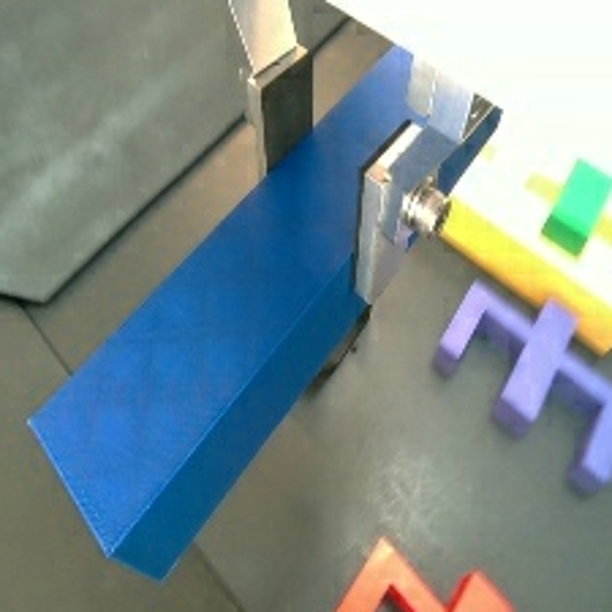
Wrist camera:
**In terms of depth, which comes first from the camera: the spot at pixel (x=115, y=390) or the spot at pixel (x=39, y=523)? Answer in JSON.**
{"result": "spot at pixel (x=115, y=390)"}

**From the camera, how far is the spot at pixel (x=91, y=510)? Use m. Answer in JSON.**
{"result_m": 0.094}

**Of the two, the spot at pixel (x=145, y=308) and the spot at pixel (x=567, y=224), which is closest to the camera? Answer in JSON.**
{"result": "spot at pixel (x=145, y=308)"}

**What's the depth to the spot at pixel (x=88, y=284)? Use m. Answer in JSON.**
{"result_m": 0.452}

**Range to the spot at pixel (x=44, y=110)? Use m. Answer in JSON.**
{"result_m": 0.435}

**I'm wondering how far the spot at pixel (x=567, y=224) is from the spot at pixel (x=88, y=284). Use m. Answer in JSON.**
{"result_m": 0.476}

